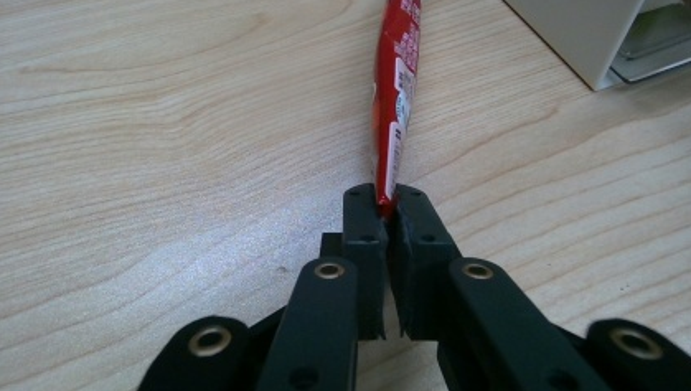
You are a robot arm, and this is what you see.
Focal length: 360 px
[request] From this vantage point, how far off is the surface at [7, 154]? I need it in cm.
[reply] About 12.4 centimetres
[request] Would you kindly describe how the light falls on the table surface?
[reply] There is a soft, pale glare on the table to the left of the gripper.
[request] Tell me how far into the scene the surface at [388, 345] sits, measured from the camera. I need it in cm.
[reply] About 10.0 centimetres
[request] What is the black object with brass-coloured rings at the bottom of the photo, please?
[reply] A robot gripper
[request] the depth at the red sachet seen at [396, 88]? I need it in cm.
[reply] About 9.9 centimetres
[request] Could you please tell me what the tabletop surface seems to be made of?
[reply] It seems to be made of light-coloured wood or a wood-look laminate.
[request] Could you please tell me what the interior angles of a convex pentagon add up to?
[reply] The interior angles of a convex pentagon add up to 540 degrees.
